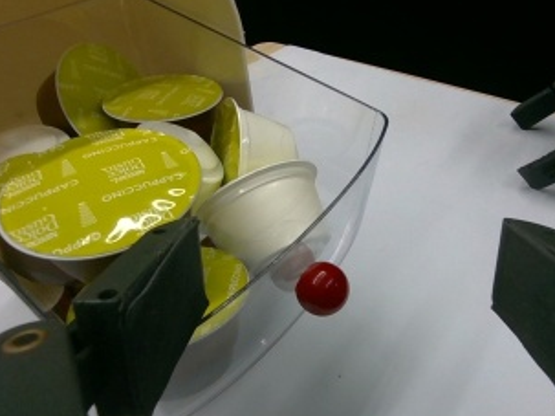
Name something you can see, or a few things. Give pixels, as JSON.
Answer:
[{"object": "small red knob", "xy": [323, 288]}]

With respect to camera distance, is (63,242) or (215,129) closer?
(63,242)

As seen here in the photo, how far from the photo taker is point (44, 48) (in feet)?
0.618

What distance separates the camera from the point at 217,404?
0.733ft

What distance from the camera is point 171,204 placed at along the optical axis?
0.426 feet

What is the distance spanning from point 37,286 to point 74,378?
0.098 m

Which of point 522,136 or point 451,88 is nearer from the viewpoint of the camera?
point 522,136

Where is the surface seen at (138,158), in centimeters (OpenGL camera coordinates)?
(-5.2, 1.9, -15.5)

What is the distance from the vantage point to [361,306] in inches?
10.10

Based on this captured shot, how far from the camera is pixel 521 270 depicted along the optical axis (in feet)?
0.272

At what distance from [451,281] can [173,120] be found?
0.670 ft

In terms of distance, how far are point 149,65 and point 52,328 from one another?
176 mm

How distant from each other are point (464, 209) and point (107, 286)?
0.300 meters

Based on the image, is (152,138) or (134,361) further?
(152,138)

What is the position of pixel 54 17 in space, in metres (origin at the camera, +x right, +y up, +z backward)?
(-0.099, 0.085, -0.187)

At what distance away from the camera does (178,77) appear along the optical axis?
0.202 metres

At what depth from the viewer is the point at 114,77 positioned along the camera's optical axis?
7.98 inches

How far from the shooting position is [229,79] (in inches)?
7.60
